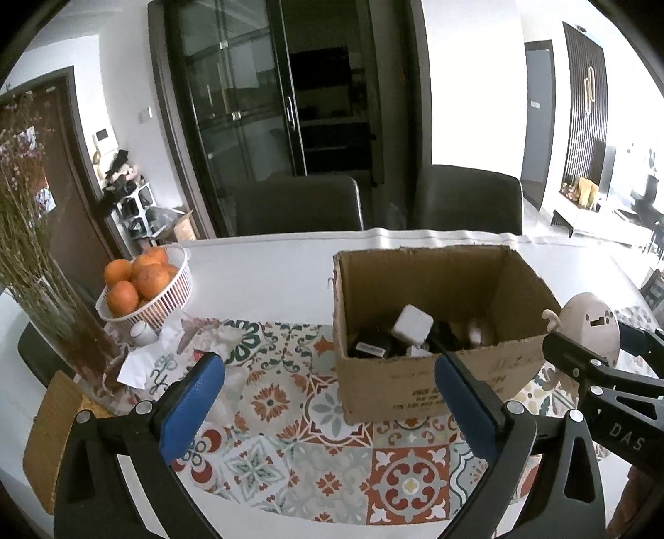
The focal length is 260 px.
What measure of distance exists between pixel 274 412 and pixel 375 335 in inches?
6.73

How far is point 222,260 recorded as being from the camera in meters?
0.597

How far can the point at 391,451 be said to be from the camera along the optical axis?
245 millimetres

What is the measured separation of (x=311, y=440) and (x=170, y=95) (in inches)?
73.10

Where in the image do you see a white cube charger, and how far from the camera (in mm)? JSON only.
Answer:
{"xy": [413, 324], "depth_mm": 307}

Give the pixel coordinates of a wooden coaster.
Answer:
(49,435)

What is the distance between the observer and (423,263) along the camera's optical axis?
0.958ft

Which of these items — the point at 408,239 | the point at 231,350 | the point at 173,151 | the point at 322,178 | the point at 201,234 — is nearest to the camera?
the point at 231,350

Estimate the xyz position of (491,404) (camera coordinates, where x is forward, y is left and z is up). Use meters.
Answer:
(0.067, -0.056, -0.042)

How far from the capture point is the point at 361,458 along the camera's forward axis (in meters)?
0.244

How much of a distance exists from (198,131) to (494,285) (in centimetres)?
175.4

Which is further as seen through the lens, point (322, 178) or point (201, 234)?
point (201, 234)

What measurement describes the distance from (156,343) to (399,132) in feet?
5.154

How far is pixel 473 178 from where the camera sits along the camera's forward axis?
66.1 cm

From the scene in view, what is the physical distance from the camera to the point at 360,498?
0.672 feet

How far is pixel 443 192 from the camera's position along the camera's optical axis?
700 mm

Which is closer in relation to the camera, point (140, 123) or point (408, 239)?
point (408, 239)

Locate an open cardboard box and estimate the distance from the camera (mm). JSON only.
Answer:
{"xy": [393, 387], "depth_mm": 204}

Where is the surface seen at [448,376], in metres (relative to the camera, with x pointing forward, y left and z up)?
(0.096, -0.051, -0.041)

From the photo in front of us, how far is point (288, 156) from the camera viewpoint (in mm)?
1397
